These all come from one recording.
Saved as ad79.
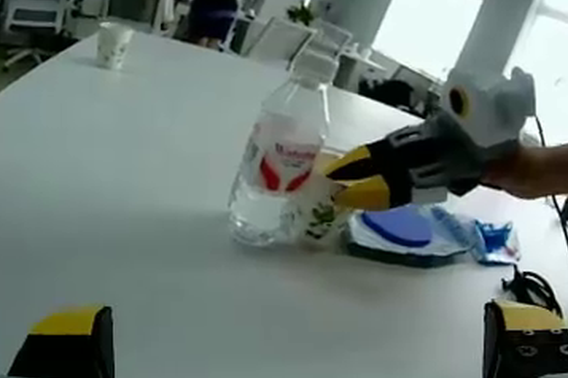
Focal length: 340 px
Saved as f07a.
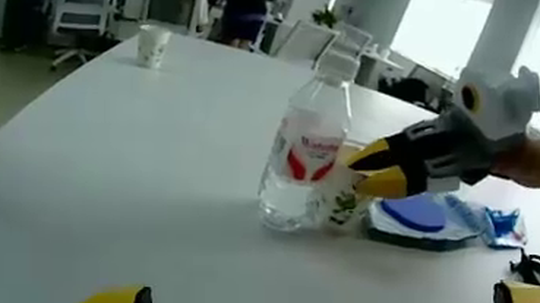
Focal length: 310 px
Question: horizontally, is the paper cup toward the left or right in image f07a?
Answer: Left

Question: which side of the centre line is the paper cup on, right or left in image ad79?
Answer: Left

